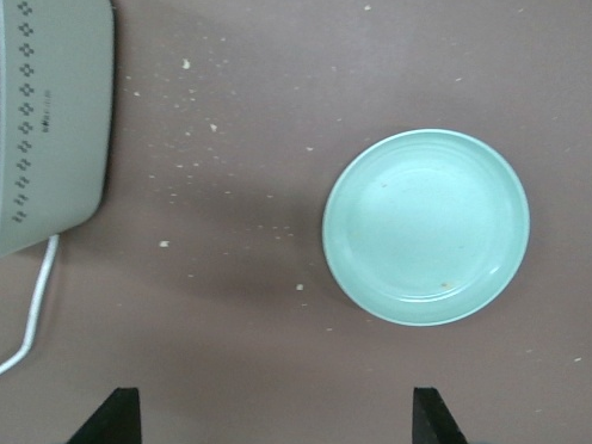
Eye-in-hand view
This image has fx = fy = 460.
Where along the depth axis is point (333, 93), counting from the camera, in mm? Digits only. 448
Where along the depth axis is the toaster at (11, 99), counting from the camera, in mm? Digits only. 307
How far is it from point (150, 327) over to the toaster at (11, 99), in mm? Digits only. 291
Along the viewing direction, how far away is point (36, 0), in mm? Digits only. 320
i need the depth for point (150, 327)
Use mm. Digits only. 518
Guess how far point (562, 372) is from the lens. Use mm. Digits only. 497
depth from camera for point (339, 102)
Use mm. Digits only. 449
